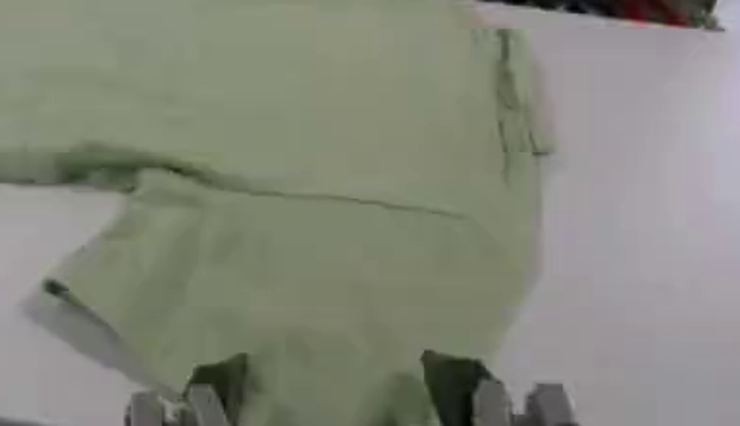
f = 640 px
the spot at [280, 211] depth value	31.8 cm
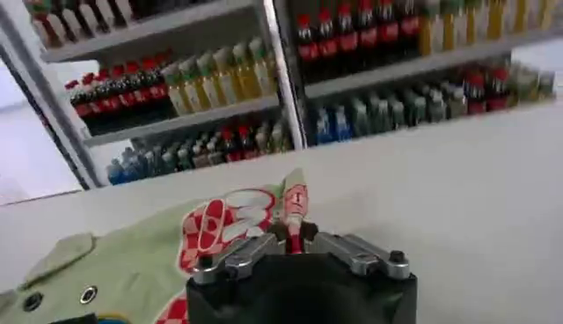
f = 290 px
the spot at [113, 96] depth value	118.4 cm
